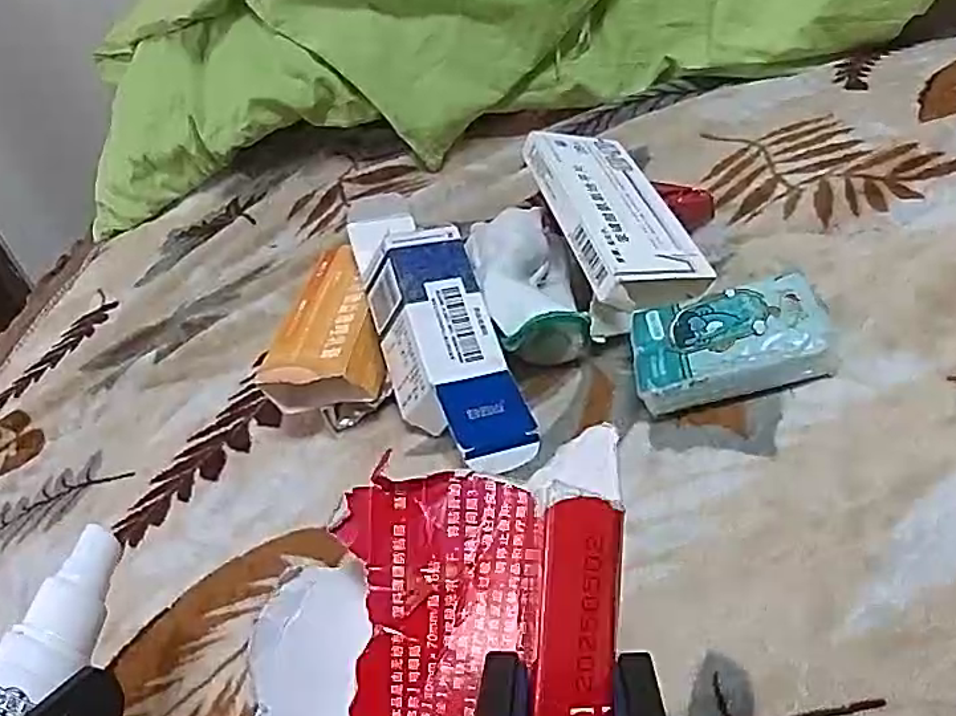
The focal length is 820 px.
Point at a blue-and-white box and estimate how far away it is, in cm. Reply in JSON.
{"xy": [434, 326], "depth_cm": 33.4}
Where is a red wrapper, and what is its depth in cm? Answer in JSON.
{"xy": [471, 572], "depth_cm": 14.2}
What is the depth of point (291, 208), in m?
0.611
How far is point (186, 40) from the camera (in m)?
0.642
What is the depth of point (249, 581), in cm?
31.0
